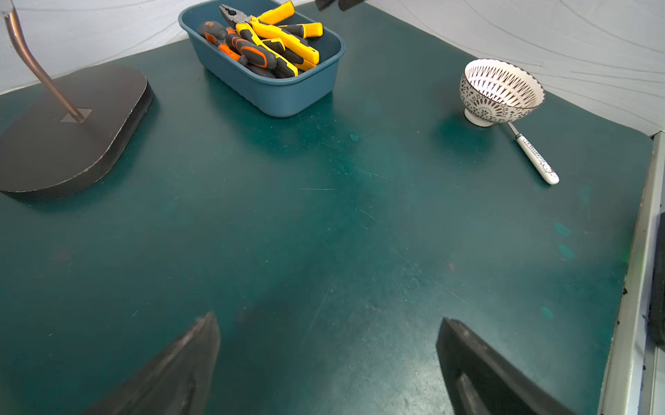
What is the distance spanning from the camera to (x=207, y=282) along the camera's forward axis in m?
0.217

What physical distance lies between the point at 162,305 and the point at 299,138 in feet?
0.755

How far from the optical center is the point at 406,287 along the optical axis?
0.753 ft

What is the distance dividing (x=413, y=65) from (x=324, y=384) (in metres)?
0.496

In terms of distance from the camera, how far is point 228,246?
0.236 meters

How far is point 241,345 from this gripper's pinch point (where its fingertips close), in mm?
138

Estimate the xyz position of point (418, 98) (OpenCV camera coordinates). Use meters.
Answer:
(0.152, -0.163, 0.396)

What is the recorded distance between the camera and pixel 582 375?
0.203 metres

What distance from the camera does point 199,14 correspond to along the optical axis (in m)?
0.361

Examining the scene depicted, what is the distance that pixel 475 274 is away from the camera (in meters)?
0.243

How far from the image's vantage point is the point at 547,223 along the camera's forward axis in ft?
0.931

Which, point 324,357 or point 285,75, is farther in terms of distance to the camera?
point 285,75

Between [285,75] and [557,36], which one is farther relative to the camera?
[557,36]

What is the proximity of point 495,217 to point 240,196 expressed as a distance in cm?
30.4

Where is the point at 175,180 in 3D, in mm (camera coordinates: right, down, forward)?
(-178, -22, 271)

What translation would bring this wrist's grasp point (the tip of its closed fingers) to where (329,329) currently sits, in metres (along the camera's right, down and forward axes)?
(0.001, 0.056, 0.110)

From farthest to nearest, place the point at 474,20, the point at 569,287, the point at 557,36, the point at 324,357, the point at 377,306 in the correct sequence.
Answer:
the point at 474,20, the point at 557,36, the point at 569,287, the point at 377,306, the point at 324,357

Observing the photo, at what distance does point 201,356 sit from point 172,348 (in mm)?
11

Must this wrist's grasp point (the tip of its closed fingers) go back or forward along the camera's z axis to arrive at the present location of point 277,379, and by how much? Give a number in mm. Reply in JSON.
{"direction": "forward", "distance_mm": 89}

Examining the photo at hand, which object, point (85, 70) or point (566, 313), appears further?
point (85, 70)

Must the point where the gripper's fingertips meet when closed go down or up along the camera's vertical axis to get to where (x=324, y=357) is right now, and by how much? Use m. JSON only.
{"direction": "down", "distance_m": 0.072}

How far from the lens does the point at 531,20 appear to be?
1.436 feet

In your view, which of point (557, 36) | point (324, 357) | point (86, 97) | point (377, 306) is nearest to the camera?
point (324, 357)

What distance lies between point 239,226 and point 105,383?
14.6 cm

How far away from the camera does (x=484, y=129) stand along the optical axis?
0.366 meters

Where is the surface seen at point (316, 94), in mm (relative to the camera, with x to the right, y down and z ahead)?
(-19, -148, 348)

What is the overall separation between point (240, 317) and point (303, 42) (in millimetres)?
346
